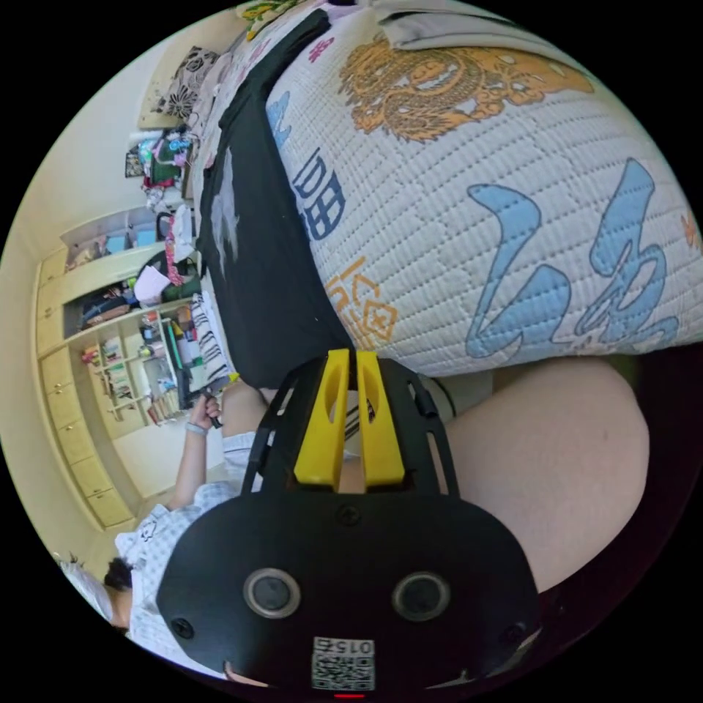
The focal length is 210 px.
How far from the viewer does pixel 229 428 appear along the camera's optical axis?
60.3 cm

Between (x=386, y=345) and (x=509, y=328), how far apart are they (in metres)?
0.10

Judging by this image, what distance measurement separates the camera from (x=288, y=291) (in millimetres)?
263

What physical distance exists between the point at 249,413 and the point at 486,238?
2.344 feet

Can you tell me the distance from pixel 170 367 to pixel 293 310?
9.202 ft

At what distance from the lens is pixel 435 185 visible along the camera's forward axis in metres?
0.09

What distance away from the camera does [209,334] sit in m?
0.78

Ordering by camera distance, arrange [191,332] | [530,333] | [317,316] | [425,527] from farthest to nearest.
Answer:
[191,332]
[317,316]
[530,333]
[425,527]

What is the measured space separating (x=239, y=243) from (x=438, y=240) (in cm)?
38.0

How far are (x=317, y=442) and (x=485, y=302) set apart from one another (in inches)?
4.50

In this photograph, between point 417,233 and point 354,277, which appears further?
point 354,277

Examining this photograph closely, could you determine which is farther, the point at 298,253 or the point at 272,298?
the point at 272,298

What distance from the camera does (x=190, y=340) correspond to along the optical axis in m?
2.41

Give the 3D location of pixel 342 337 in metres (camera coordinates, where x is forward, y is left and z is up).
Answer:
(0.224, 0.007, 0.022)

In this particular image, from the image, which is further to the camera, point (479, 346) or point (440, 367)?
point (440, 367)

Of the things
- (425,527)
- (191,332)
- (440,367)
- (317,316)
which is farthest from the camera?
(191,332)

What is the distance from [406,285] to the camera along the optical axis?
13.6 centimetres

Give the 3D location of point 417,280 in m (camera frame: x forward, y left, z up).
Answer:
(0.128, -0.045, 0.051)

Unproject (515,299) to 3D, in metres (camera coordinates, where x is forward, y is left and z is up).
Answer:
(0.088, -0.091, 0.032)

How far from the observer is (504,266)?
0.278ft

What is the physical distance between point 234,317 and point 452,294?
20.76 inches

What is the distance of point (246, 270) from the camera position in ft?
1.14

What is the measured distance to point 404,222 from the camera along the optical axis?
115 millimetres
